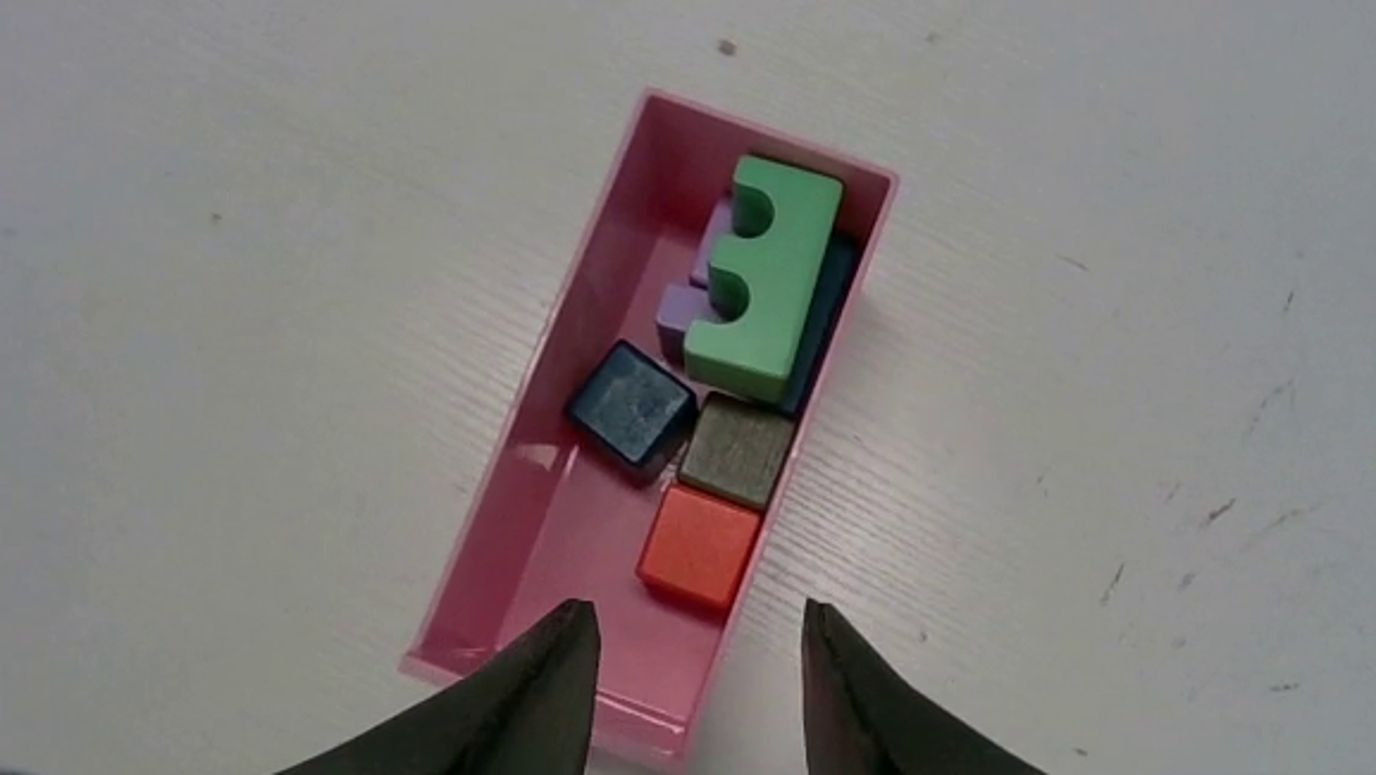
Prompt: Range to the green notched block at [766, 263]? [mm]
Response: About 252 mm from the camera.

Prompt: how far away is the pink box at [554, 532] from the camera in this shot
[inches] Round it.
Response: Approximately 12 in.

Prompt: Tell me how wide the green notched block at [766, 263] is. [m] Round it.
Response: Probably around 0.03 m.

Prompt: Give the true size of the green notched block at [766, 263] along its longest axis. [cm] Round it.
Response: Somewhere around 6 cm.

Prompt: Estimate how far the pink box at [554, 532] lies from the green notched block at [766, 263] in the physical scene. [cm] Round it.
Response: ~11 cm

